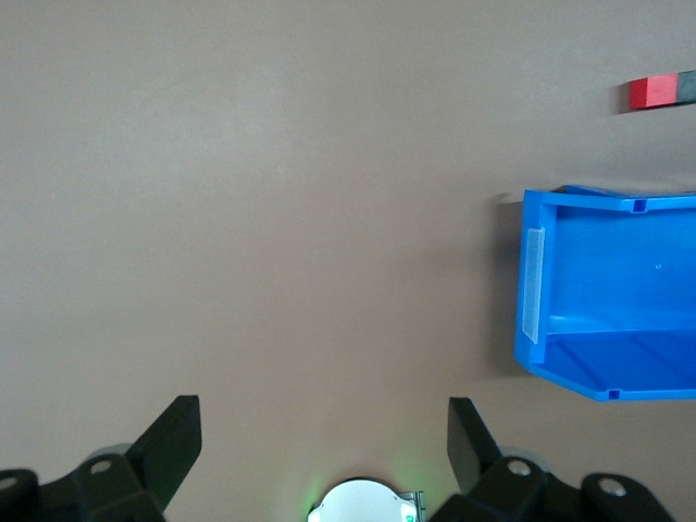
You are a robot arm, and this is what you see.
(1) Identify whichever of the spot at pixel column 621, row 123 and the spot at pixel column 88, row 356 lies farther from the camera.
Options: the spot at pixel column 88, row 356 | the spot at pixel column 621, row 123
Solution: the spot at pixel column 88, row 356
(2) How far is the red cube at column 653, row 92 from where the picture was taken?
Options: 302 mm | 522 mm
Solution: 522 mm
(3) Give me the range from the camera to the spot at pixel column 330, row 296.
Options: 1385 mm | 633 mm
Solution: 633 mm
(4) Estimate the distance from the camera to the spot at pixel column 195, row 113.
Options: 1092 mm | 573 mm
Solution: 573 mm
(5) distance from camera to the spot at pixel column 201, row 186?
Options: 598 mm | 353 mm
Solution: 598 mm
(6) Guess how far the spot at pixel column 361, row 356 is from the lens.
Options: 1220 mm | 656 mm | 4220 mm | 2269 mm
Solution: 656 mm
